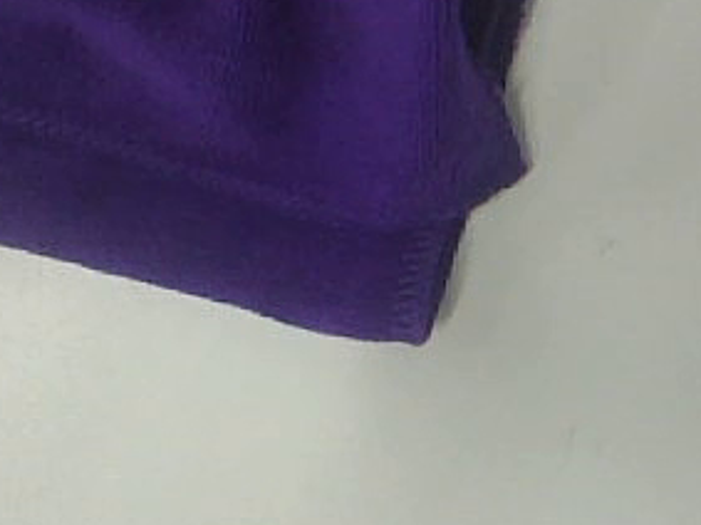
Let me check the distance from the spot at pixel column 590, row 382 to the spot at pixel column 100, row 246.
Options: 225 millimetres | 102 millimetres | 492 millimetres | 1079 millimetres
102 millimetres
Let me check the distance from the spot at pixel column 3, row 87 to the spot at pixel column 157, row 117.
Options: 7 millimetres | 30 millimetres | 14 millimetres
30 millimetres
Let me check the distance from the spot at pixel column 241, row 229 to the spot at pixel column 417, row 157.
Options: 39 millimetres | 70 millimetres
39 millimetres
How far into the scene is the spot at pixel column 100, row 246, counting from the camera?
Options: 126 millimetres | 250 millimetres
250 millimetres
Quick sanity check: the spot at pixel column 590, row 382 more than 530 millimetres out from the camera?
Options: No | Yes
No
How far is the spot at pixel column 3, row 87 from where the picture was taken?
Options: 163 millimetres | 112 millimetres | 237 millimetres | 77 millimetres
237 millimetres
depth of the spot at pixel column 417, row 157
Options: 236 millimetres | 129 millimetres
236 millimetres
